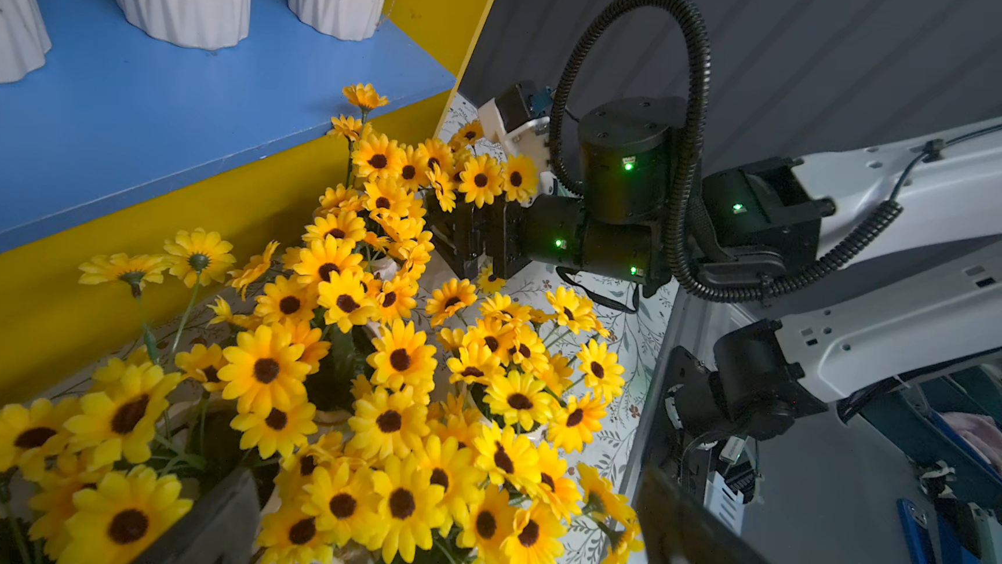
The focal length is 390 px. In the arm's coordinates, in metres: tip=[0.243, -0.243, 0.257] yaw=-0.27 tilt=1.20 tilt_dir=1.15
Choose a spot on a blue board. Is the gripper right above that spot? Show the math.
Blue board: pixel (138, 116)
Spot straight below the gripper: (366, 541)
Error right in the picture ≈ -0.171 m
Error up in the picture ≈ 0.204 m
Picture right, in the arm's axes = (cos(yaw), sin(yaw)) = (cos(-0.27), sin(-0.27)) = (0.964, -0.267)
Picture up, in the arm's axes = (-sin(yaw), cos(yaw)) = (0.267, 0.964)
Move = error right · picture right + error up · picture up = -0.171 · (0.964, -0.267) + 0.204 · (0.267, 0.964) = (-0.110, 0.242) m
Goal = tip + move = (0.243, -0.243) + (-0.110, 0.242) = (0.133, -0.001) m
Distance to move = √((-0.110)² + 0.242²) = 0.266 m
Lined up (within 0.02 m)? 0.266 ≥ 0.02, so no
